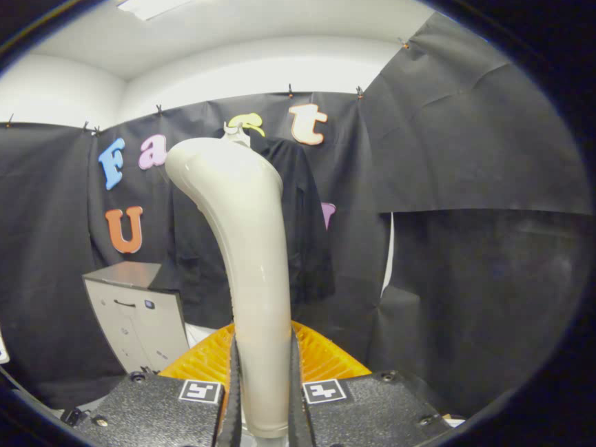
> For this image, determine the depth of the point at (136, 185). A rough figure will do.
Roughly 979 mm.
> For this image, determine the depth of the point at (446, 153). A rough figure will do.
Roughly 525 mm.
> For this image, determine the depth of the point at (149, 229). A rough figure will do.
Roughly 1003 mm.
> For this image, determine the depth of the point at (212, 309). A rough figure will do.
Roughly 556 mm.
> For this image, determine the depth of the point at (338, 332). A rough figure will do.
Roughly 1044 mm.
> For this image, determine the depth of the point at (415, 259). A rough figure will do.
Roughly 842 mm.
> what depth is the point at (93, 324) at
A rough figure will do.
Its depth is about 746 mm.
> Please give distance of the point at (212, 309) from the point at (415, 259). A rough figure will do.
Estimated: 807 mm.
